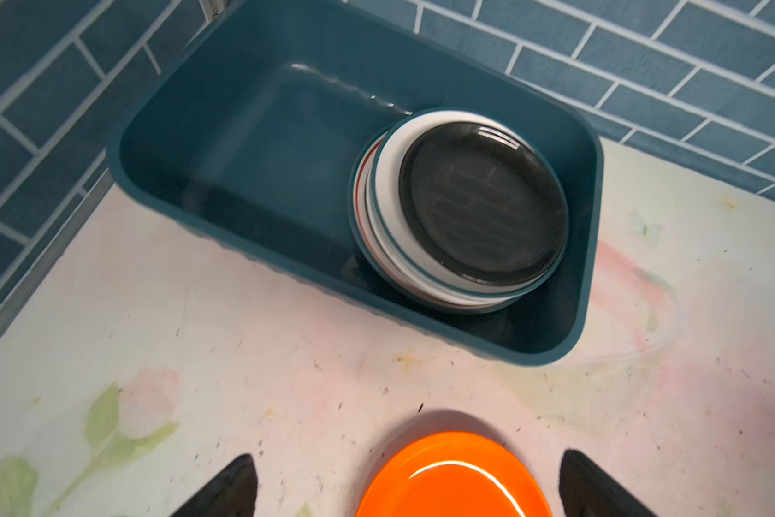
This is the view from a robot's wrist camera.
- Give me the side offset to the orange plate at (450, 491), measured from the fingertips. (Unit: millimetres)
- About 34 mm to the right.
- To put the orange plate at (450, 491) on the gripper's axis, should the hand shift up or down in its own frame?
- It's down.
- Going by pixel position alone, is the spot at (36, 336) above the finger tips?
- Yes.
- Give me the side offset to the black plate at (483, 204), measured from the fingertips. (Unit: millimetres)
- About 71 mm to the right.
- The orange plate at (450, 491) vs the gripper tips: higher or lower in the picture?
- The orange plate at (450, 491) is lower in the picture.
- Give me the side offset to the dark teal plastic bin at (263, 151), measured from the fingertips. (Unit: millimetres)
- About 138 mm to the left.
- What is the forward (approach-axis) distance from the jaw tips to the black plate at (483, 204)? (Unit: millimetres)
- Roughly 210 mm.
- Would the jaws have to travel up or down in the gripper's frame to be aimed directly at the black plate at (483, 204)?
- Move the gripper up.
